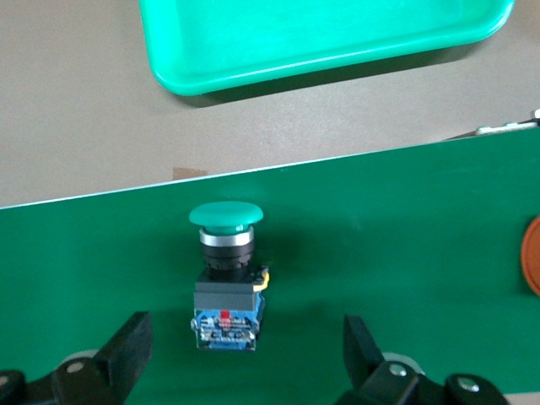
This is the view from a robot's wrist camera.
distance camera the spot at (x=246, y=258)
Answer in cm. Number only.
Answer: 18.0
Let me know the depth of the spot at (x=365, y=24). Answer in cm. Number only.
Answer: 24.4
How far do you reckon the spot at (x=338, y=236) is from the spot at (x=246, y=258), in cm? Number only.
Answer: 5.5
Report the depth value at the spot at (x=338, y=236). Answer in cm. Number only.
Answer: 19.0
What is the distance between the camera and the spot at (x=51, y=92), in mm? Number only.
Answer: 274
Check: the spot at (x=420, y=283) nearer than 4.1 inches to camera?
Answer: No
